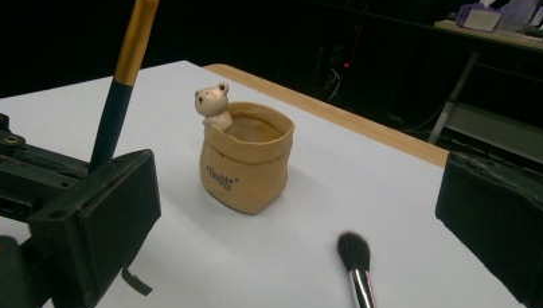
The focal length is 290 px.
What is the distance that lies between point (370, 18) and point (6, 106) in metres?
1.043

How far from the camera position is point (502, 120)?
1324 millimetres

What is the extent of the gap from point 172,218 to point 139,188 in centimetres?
18.9

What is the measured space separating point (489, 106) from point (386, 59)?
540 mm

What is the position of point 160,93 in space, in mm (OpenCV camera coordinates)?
(-173, -94, 457)

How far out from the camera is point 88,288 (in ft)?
0.192

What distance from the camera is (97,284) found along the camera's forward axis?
0.061 m

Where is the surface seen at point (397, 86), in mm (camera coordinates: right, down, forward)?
(647, -346, 1495)

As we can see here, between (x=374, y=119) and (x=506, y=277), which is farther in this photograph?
(x=374, y=119)

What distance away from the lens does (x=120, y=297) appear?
192mm

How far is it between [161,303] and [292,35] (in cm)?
136.5

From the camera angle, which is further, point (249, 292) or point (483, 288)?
point (483, 288)

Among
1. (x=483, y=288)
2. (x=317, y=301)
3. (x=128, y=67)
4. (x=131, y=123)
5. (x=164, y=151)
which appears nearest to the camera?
(x=128, y=67)

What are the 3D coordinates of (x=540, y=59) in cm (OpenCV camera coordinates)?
(74.4, -26.0, 79.8)

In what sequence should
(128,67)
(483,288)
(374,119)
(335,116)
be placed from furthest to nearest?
(374,119), (335,116), (483,288), (128,67)

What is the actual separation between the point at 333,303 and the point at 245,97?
349 millimetres

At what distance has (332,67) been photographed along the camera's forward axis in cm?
187.1

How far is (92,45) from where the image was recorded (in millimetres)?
909

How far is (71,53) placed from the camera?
86.9 cm

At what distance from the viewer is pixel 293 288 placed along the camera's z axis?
0.688ft

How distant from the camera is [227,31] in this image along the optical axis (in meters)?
1.423

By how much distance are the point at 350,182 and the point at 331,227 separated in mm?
75
